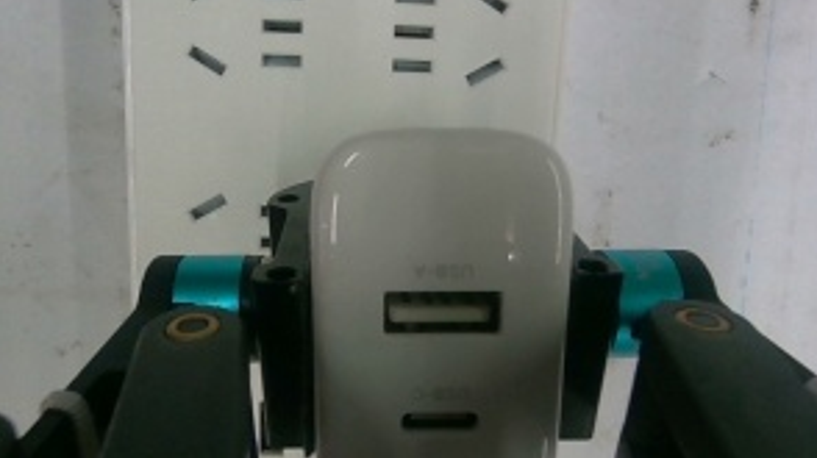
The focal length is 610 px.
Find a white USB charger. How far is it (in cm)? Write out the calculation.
Location: (443, 209)
Opposite edges: (315, 334), (565, 334)
Apparent size = 565 - 315 = 250 px
Actual size: about 3.5 cm
Depth = focal length * actual size / apparent size = 610 * 3.5 / 250 = 8.5 cm
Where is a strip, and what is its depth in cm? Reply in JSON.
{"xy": [345, 26], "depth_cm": 11.5}
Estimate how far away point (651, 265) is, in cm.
9.3
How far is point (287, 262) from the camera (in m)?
0.090
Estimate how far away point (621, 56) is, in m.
0.145
